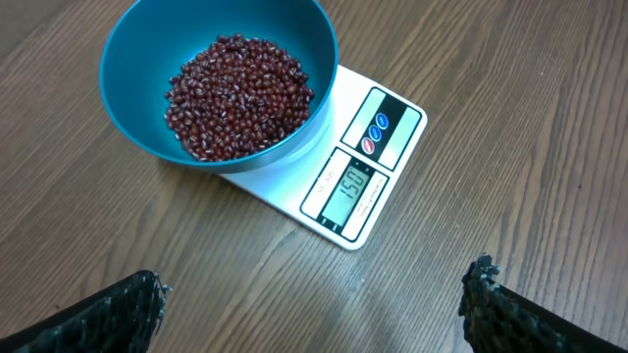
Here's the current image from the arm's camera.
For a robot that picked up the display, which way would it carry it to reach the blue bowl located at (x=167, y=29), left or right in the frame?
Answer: left
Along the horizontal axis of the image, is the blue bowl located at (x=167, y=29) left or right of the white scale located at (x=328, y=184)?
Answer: left
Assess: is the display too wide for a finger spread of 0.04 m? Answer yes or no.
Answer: no
